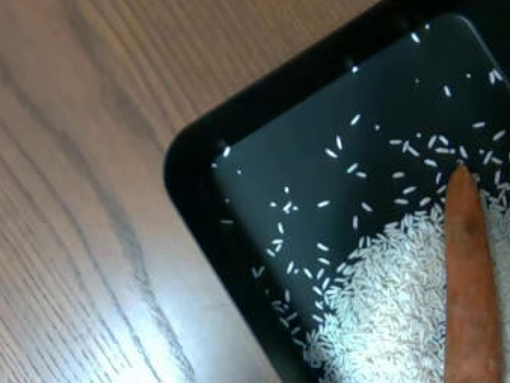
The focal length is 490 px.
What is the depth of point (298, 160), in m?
0.26
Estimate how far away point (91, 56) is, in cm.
27.0
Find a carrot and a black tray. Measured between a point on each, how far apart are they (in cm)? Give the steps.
Carrot: at (474, 329), depth ≈ 23.3 cm
Black tray: at (451, 9), depth ≈ 24.7 cm
Gap across the image ≈ 16.0 cm
Depth gap = 24.7 - 23.3 = 1.4 cm
Straight-line distance = √(gap across the image² + depth gap²) = √(16.0² + 1.4²) = 16.1 cm
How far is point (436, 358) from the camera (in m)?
0.26
